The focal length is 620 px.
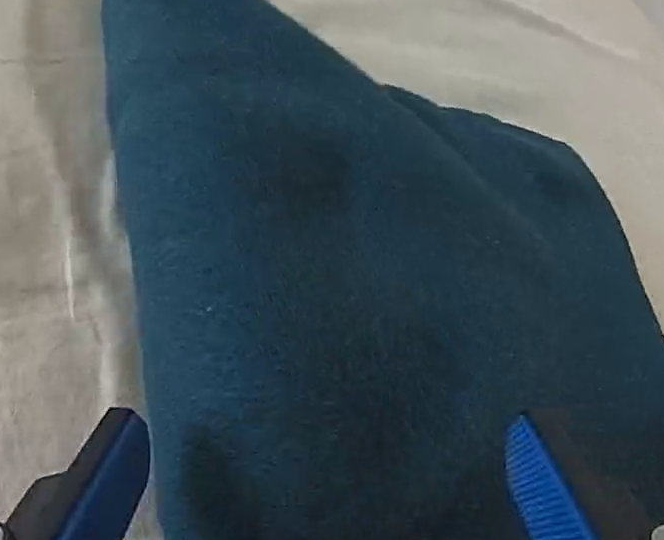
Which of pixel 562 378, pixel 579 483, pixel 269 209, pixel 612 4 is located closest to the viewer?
pixel 579 483

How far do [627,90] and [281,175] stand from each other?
1.778 feet

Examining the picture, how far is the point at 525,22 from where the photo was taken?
0.500m

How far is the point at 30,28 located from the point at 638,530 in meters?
0.246

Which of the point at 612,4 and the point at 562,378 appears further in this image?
the point at 612,4

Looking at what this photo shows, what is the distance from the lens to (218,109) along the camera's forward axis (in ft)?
0.607

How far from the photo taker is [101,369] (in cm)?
16.5

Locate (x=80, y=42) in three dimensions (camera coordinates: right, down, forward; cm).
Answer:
(-10.0, -9.0, 21.9)

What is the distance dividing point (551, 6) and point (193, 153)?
55.4cm

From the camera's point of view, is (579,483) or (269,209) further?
(269,209)

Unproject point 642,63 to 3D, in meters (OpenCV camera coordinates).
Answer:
(0.412, -0.269, 0.705)

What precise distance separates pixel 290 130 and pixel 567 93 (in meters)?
0.361

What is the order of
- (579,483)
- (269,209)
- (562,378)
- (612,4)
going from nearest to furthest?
1. (579,483)
2. (269,209)
3. (562,378)
4. (612,4)

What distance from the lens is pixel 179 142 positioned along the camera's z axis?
17.7cm

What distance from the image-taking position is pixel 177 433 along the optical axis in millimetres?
146

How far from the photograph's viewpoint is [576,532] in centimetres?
7.8

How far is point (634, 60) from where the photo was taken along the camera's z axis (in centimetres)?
67.9

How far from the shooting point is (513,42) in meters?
0.460

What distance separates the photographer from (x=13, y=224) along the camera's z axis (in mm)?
171

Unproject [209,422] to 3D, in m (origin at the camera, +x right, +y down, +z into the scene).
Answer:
(-0.030, 0.038, 0.147)

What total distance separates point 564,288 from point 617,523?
6.87 inches

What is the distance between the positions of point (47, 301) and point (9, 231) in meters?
0.026

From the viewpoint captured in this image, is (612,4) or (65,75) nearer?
(65,75)
